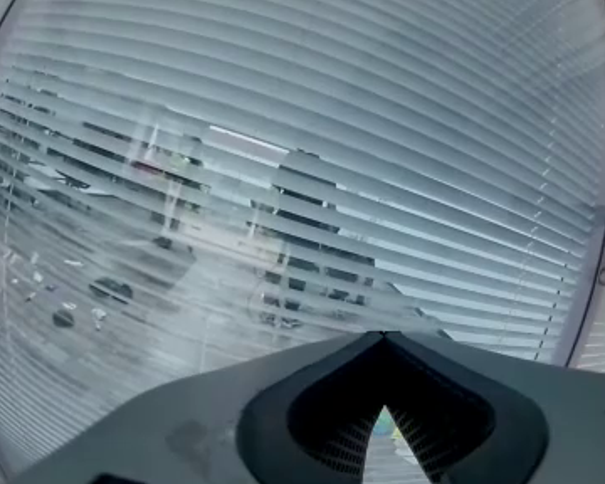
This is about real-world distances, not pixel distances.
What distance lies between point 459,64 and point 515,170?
159mm

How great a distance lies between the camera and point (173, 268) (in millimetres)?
255

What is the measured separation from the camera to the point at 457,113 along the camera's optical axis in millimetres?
232

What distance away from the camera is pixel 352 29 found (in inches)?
8.62

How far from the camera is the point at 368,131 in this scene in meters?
0.237

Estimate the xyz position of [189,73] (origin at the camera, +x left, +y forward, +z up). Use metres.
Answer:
(0.126, 0.229, 0.166)

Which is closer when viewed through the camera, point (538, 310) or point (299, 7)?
point (299, 7)

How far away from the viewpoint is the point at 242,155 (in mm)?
241

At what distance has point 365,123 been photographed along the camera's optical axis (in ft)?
0.772

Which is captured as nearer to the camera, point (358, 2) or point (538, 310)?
point (358, 2)

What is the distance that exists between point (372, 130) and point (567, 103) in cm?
36.0

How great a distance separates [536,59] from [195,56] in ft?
1.542

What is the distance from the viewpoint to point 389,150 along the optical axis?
9.42 inches

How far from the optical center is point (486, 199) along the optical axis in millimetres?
248

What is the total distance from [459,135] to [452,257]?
0.147 metres

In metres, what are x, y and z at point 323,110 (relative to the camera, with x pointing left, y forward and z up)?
(-0.016, 0.234, 0.131)

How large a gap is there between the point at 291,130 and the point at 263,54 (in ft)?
0.291

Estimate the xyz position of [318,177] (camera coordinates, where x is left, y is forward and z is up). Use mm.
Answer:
(-14, 244, 63)

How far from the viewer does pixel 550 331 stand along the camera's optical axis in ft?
0.899

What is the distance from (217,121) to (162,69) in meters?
0.093
